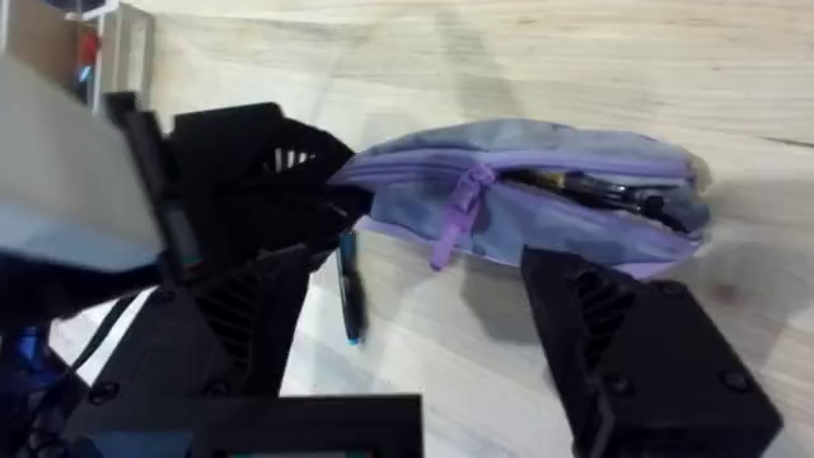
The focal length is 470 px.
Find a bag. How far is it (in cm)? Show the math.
Position in the image: (534, 218)
Endpoints: (369, 190), (704, 203)
Size in the image = √((704 - 369)² + (203 - 190)²) = 335 px
Physical size ≈ 17.4 cm
Depth = focal length · physical size / size in the image = 470 · 17.4 / 335 = 24.4 cm
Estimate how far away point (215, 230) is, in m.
0.195
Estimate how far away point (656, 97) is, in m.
0.276
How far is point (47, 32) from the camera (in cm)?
57.5
